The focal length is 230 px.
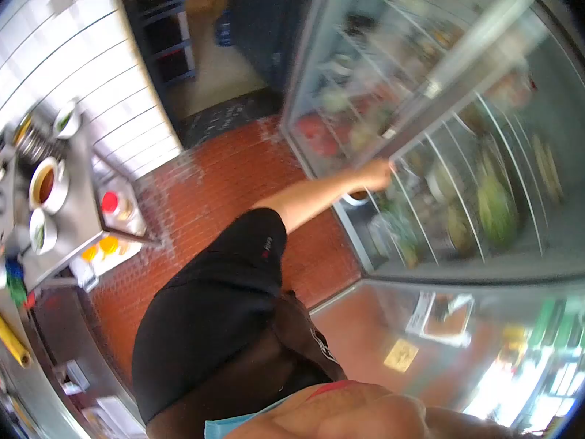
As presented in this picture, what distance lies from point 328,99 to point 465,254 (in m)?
1.062

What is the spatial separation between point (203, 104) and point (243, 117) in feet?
1.202

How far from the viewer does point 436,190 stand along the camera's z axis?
0.845 metres

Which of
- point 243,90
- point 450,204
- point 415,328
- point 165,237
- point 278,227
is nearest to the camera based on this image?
point 278,227

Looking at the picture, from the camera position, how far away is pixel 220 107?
147.9 centimetres

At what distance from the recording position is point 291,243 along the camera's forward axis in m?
1.397

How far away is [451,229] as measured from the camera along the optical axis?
83.5 cm

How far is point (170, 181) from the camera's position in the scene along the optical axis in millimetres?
1347

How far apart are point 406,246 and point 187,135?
1587mm

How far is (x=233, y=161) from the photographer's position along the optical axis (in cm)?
146.3

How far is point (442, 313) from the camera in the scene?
1.029 metres

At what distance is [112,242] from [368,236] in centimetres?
144.5

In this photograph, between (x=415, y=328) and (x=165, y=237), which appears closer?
(x=415, y=328)

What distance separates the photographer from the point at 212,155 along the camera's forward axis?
1435mm

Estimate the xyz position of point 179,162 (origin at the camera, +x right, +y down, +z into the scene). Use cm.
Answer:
(-77.3, -39.0, 137.7)

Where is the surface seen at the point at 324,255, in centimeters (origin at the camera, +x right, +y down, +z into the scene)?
(21.0, 23.6, 146.1)

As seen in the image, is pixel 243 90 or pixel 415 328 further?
pixel 243 90

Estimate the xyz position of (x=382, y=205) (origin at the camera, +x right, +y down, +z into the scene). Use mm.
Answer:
(442, -66, 1047)

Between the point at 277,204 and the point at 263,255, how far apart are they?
12.7 centimetres

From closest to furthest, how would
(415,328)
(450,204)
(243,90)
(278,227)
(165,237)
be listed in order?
(278,227) < (450,204) < (415,328) < (165,237) < (243,90)

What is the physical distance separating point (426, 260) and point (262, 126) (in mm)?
1343

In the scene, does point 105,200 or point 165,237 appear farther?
point 165,237

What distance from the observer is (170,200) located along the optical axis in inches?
52.18
